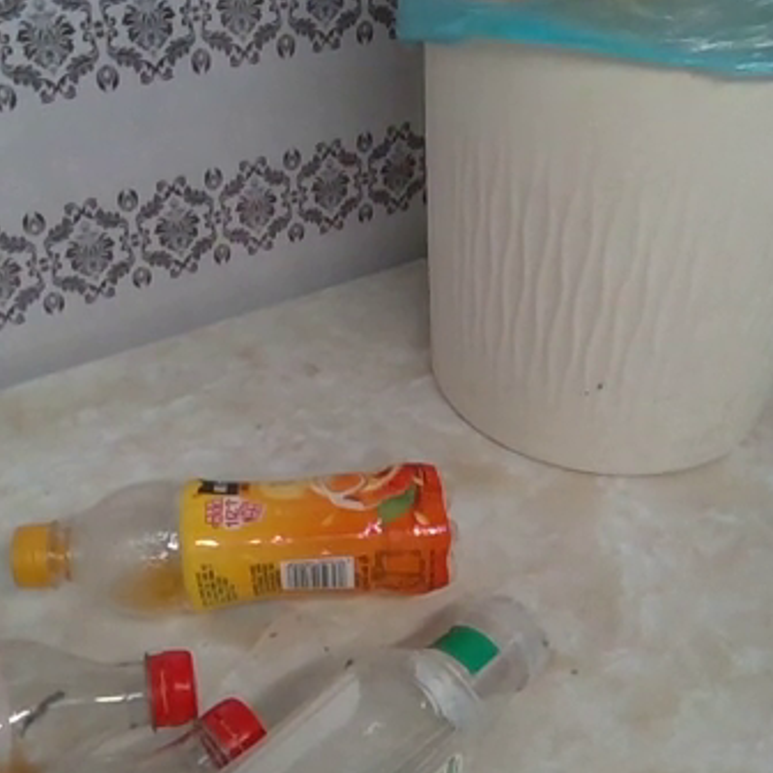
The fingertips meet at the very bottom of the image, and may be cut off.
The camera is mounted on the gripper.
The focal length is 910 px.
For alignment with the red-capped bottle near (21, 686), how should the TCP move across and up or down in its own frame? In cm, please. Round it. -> 15 cm to the left; 19 cm down.
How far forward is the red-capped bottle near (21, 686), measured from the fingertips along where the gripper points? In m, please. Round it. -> 0.20 m.
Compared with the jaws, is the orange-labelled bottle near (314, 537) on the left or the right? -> Left.
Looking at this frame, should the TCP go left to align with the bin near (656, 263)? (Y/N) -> N.
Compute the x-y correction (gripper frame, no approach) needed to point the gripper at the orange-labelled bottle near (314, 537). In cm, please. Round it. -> 4 cm to the left; 16 cm down.
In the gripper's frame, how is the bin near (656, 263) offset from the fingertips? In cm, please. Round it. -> 12 cm to the right; 5 cm down; 34 cm forward.
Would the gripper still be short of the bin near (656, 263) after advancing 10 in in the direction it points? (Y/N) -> Y.
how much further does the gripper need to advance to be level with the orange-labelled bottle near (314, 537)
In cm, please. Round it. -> 28 cm.
